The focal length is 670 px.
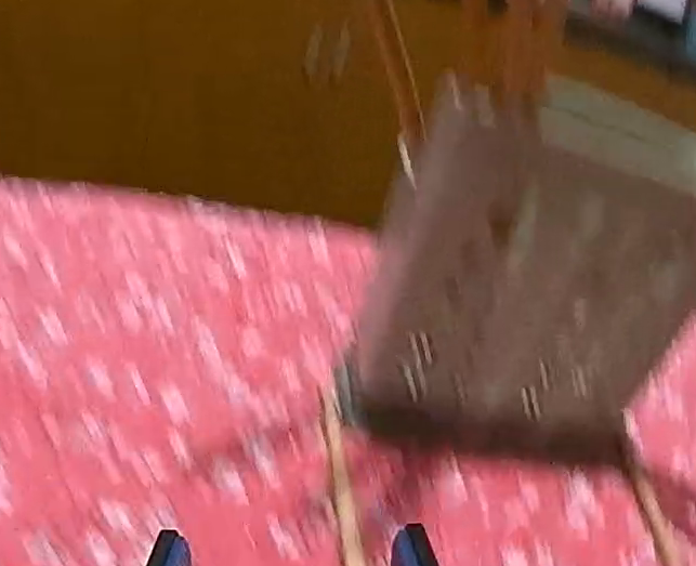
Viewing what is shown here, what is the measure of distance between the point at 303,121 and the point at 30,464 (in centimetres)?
123.0

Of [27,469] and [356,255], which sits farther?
[356,255]

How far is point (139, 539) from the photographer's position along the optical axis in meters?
0.195

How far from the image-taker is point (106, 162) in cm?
134.2

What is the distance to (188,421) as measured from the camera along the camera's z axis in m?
0.245

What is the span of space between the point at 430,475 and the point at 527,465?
49mm

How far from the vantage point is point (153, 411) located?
245 mm

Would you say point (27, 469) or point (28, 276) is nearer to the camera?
point (27, 469)

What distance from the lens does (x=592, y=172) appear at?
0.196 m

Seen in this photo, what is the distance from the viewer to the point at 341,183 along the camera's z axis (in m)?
1.460

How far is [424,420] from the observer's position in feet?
0.836

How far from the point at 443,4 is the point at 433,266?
1209 mm

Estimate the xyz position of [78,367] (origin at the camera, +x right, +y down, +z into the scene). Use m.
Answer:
(-0.109, 0.032, 0.254)

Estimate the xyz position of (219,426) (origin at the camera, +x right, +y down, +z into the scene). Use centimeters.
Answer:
(-4.9, 5.4, 24.7)

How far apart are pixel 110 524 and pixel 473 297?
14.2 cm

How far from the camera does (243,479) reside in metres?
0.229

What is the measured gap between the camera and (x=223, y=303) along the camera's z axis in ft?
1.036

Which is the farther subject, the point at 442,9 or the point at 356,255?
the point at 442,9

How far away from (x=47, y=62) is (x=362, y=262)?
1.105 metres

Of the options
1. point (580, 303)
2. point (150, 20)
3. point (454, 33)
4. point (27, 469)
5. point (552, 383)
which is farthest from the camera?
point (454, 33)

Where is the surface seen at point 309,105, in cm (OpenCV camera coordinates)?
(-7.6, -36.9, 135.1)

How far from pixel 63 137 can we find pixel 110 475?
49.25 inches

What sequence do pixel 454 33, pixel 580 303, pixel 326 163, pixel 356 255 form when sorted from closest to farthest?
pixel 580 303 → pixel 356 255 → pixel 454 33 → pixel 326 163
